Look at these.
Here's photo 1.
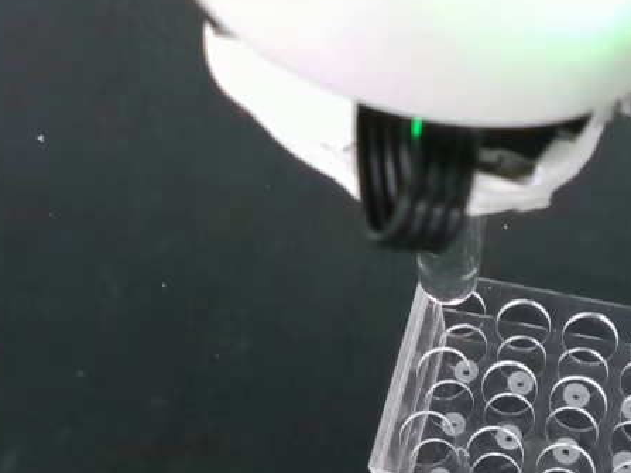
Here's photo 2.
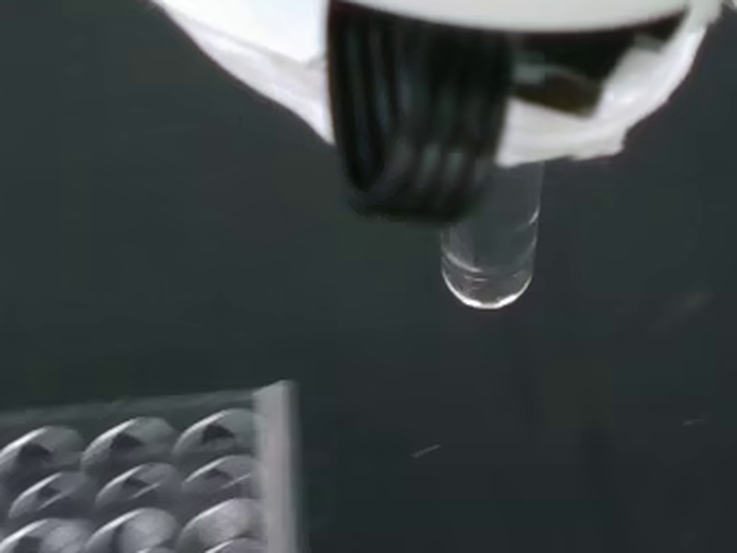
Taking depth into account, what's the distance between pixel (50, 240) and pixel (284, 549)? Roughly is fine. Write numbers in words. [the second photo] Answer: fourteen centimetres
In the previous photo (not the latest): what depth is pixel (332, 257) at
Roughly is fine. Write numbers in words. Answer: forty-one centimetres
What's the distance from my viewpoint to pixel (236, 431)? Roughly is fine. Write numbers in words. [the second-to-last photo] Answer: thirty-eight centimetres
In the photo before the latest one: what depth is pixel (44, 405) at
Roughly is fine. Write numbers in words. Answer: forty centimetres
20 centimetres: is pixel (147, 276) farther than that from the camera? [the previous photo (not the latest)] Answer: yes
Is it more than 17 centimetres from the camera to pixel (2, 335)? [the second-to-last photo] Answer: yes
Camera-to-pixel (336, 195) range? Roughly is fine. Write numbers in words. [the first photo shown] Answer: forty-three centimetres
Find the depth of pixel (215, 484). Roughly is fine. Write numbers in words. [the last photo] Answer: forty-two centimetres
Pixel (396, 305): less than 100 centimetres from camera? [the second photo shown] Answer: yes
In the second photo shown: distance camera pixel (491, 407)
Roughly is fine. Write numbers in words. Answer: forty-four centimetres
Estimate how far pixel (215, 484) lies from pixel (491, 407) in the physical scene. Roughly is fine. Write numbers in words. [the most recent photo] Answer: ten centimetres
